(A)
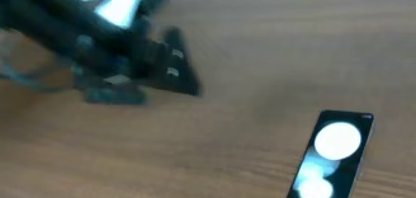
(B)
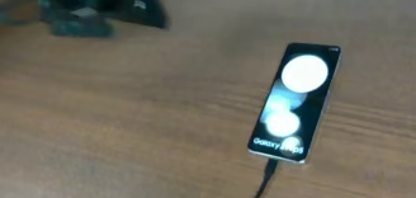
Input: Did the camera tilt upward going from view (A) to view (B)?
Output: No.
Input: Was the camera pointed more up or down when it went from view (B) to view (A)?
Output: Up.
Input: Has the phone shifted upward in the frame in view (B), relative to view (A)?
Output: Yes.
